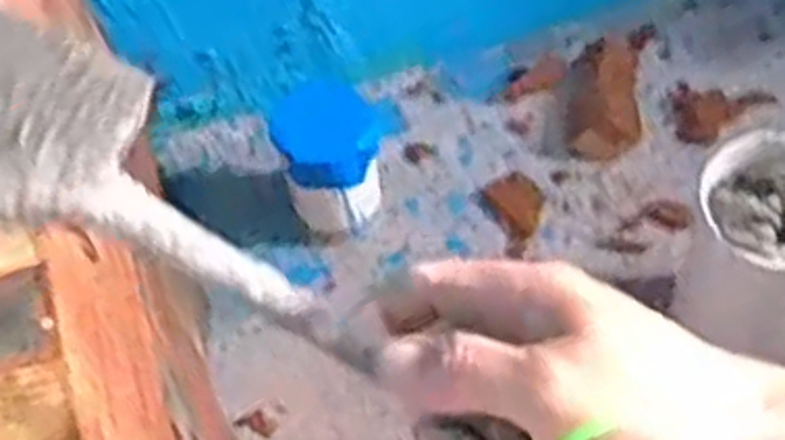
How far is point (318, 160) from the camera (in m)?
0.95
